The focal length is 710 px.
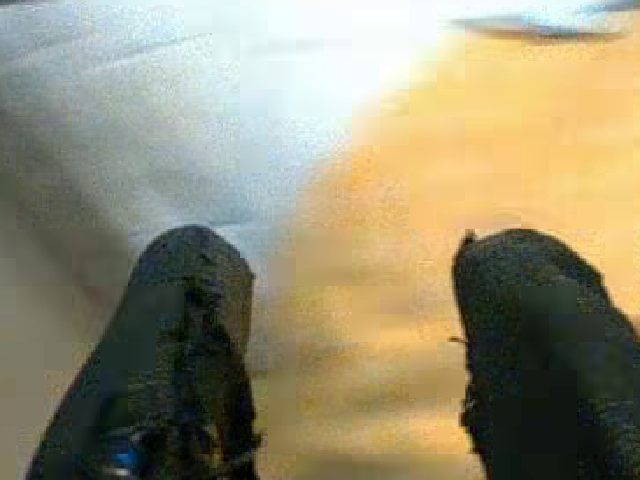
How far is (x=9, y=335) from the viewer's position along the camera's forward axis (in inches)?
33.41

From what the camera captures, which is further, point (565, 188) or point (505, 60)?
point (505, 60)

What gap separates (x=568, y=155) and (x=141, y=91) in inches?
9.72

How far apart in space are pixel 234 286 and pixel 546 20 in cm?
29.5

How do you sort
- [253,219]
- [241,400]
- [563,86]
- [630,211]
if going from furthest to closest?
[253,219]
[563,86]
[630,211]
[241,400]

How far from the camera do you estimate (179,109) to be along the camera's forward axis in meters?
0.392

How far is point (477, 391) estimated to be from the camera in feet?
0.314

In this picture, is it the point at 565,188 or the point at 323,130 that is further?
the point at 323,130

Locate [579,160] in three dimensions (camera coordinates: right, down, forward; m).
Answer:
(0.102, -0.031, 0.286)

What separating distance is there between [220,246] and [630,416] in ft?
0.171

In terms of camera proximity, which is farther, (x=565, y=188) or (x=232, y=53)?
(x=232, y=53)

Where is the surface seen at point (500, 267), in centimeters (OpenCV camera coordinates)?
(2.2, 0.3, 9.0)

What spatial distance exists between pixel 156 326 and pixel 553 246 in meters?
0.053

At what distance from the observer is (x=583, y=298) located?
0.079 metres

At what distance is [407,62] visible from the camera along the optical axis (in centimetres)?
33.7

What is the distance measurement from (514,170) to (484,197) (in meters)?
0.017

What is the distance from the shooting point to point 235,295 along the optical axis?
0.088 metres

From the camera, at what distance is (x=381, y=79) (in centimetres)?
33.6

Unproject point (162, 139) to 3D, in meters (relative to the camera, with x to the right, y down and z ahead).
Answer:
(-0.092, -0.058, 0.408)

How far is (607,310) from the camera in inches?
3.10

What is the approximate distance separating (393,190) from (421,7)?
109mm

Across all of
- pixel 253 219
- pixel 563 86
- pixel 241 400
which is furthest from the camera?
pixel 253 219

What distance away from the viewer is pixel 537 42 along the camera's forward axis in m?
0.327
